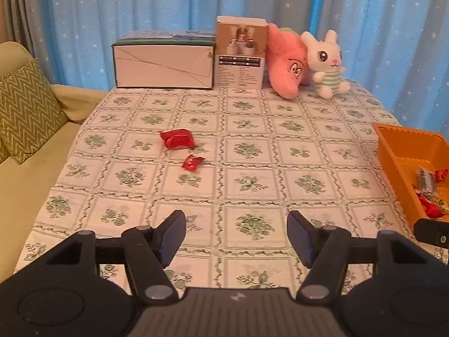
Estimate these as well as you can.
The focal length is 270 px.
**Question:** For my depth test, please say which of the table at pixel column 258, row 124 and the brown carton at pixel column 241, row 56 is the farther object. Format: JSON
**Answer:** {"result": "brown carton"}

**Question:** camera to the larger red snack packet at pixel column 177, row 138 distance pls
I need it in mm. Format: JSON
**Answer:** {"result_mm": 480}

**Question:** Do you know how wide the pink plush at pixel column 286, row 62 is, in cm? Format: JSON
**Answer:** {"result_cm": 11.6}

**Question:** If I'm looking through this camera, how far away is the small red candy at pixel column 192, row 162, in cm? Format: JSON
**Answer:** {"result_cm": 44.6}

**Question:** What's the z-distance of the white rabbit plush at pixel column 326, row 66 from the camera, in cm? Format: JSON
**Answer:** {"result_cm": 67.6}

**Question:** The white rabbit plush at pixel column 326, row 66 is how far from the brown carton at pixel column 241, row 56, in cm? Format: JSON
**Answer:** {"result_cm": 23.4}

